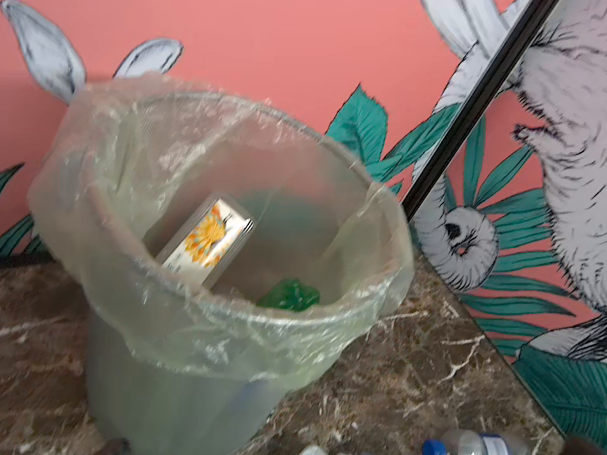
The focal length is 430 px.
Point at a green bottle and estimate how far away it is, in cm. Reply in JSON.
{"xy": [290, 296], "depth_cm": 44.4}
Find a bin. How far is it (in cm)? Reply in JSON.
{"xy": [175, 407], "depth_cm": 35.8}
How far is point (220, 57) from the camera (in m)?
0.534
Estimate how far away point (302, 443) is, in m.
0.523
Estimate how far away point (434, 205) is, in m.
0.987
